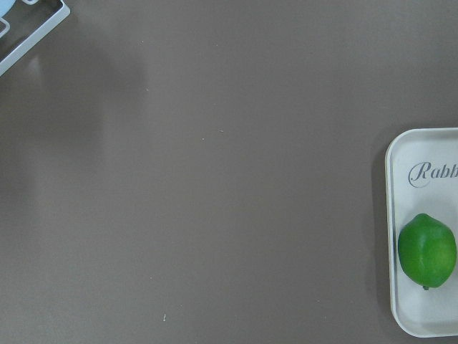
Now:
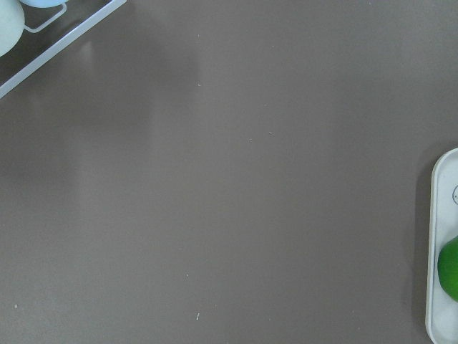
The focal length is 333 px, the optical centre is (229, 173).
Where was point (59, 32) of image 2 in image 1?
[6, 50]
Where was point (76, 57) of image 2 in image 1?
[24, 73]
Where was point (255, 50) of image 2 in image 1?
[199, 51]
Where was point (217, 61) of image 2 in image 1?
[163, 65]
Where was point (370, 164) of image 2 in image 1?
[323, 154]
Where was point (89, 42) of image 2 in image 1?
[37, 56]
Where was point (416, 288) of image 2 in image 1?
[379, 273]
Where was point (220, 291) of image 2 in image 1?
[184, 291]
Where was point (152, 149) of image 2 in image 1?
[106, 157]
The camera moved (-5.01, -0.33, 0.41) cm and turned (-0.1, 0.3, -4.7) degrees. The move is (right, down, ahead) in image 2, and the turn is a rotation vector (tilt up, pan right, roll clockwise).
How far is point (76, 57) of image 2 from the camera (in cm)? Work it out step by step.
In image 1: (24, 73)
Lens distortion: small
Corrected for the turn = (24, 73) rotated by (0.1, -0.3, 4.7) degrees = (30, 55)
Disparity in x = 30 - 76 = -46 px
Pixels from centre = 30 - 229 = -199 px
Depth = (focal length × move right - pixels from centre × move ahead) / disparity = (333 × (-5.01) - (-199) × 0.41) / (-46) = (-1668.33 - (-81.59)) / (-46) = -1586.74 / (-46) = 34.5 cm
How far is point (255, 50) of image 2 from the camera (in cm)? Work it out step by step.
In image 1: (199, 51)
Lens distortion: small
Corrected for the turn = (199, 51) rotated by (0.1, -0.3, 4.7) degrees = (207, 48)
Disparity in x = 207 - 255 = -48 px
Pixels from centre = 207 - 229 = -22 px
Depth = (focal length × move right - pixels from centre × move ahead) / disparity = (333 × (-5.01) - (-22) × 0.41) / (-48) = (-1668.33 - (-9.02)) / (-48) = -1659.31 / (-48) = 34.6 cm
